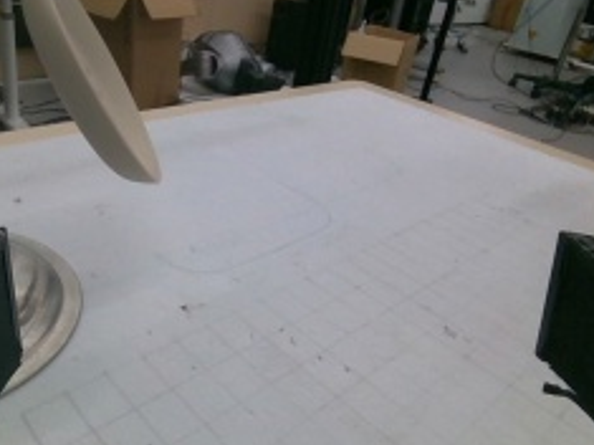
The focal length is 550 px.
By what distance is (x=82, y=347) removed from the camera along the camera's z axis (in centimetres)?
25.3

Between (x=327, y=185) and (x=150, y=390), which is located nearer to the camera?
(x=150, y=390)

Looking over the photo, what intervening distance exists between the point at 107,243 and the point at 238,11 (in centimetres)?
317.3

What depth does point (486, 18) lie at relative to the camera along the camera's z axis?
4686 millimetres

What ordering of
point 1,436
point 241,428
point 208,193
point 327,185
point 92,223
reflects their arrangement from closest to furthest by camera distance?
point 1,436 < point 241,428 < point 92,223 < point 208,193 < point 327,185

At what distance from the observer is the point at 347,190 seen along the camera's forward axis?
1.555 ft

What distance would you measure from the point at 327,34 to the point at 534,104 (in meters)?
2.225

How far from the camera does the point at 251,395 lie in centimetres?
25.0

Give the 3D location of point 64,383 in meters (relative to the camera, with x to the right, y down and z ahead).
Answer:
(-0.103, 0.072, 0.232)

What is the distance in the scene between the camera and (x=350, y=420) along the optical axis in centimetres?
25.0

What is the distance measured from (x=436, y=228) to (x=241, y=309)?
197mm

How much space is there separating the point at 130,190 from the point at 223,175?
0.280ft

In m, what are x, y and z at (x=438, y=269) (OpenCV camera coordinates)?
(0.093, 0.032, 0.385)

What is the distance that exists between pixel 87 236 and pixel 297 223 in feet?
0.492

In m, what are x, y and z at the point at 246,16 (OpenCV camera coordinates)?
(-0.312, -1.243, 3.296)

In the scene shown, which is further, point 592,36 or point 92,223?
point 592,36

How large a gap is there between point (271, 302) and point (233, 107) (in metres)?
0.361

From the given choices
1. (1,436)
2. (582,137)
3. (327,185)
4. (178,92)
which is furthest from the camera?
(582,137)

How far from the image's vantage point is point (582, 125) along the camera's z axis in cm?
344.5

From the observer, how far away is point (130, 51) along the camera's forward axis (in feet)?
7.038

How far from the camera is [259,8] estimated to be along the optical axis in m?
3.338

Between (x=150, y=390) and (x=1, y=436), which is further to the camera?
(x=150, y=390)

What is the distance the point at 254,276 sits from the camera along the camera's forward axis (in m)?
0.334
